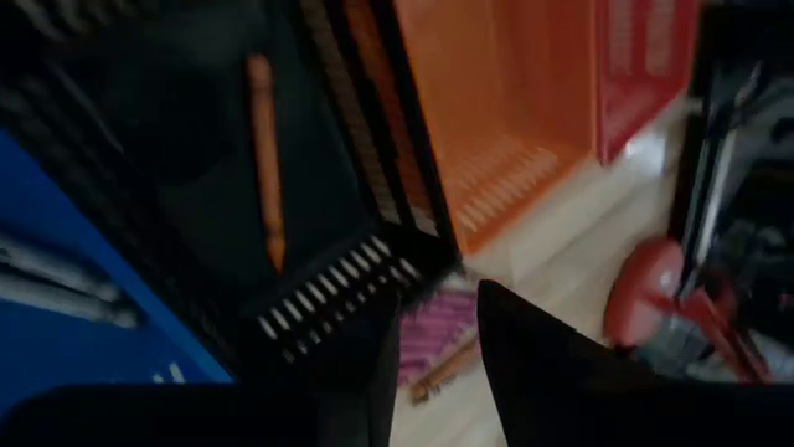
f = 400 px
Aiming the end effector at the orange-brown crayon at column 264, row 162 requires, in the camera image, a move up.
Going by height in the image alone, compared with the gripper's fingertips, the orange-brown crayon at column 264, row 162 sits higher.
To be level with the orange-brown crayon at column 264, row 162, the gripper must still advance 0.073 meters.
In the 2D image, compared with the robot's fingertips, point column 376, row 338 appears lower.
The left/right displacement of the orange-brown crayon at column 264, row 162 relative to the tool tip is 0.068 meters left.
